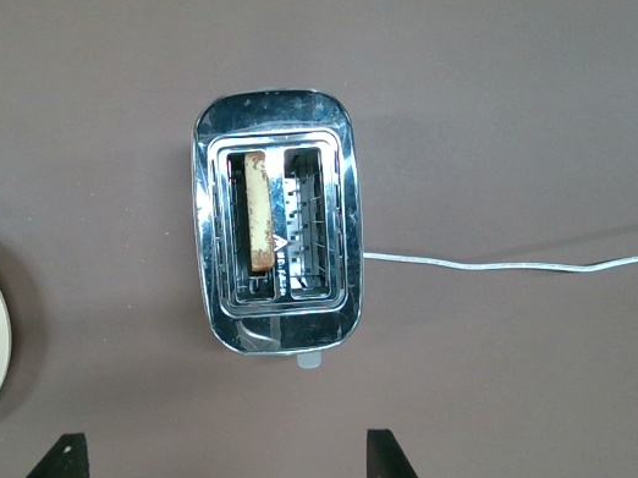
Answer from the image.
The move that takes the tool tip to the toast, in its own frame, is 0.01 m to the right, 0.08 m up and 0.26 m forward.
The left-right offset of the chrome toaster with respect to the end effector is 0.03 m to the right.
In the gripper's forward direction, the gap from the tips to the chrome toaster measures 0.28 m.
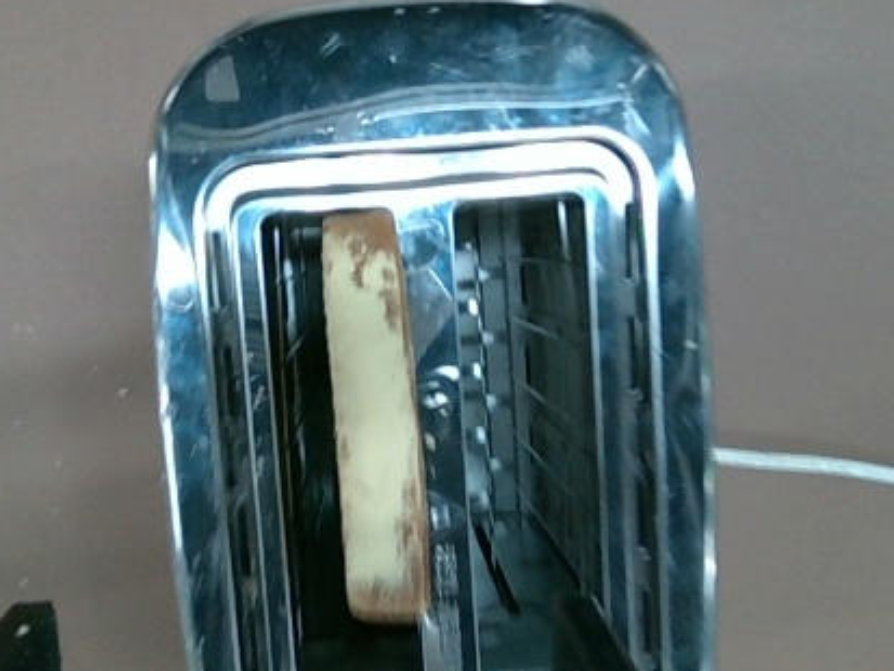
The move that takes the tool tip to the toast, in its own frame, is 0.01 m to the right, 0.03 m up and 0.04 m forward.
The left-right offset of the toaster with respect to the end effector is 0.03 m to the right.
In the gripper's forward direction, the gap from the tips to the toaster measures 0.07 m.
